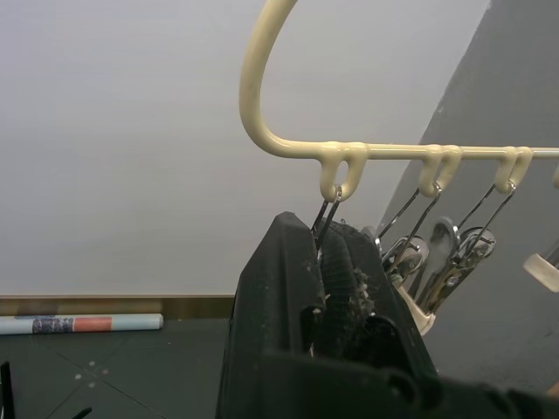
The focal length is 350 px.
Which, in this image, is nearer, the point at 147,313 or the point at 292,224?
the point at 292,224

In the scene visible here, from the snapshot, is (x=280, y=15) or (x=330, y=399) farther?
(x=280, y=15)

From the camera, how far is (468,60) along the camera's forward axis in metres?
0.805

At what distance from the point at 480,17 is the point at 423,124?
0.888ft

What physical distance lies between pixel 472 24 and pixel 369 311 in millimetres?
984

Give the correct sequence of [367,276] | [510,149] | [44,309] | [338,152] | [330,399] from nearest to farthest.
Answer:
1. [330,399]
2. [367,276]
3. [338,152]
4. [510,149]
5. [44,309]

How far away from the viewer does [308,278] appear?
6.6 centimetres

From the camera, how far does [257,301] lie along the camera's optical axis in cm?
6.4

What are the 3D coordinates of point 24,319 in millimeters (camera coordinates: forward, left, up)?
(849, 638, -276)

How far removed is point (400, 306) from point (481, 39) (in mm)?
926

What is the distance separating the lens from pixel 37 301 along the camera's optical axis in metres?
0.845

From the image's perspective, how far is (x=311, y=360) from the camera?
5.1 cm

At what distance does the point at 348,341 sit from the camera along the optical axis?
6.4cm

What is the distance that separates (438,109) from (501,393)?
97.4 centimetres

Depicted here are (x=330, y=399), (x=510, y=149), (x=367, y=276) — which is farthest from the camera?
(x=510, y=149)

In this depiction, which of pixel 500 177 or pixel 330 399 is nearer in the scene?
pixel 330 399

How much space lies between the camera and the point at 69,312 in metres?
0.884

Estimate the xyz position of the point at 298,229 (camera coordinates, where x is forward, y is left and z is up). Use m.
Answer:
(0.080, -0.004, -0.005)

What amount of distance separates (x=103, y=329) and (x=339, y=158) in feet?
3.365

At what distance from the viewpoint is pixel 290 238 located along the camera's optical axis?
0.076m

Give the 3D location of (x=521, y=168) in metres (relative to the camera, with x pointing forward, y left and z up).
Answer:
(0.155, -0.111, 0.018)

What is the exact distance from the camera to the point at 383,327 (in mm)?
62
